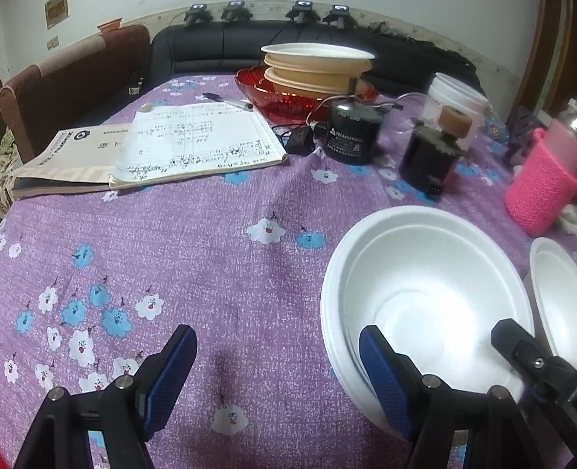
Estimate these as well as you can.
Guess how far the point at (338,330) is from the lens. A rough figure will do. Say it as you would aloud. nine centimetres
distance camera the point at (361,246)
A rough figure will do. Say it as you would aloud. thirteen centimetres
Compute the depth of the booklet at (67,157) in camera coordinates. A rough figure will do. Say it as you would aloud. twenty-two centimetres
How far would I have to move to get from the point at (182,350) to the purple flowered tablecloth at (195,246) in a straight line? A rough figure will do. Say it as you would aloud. nine centimetres
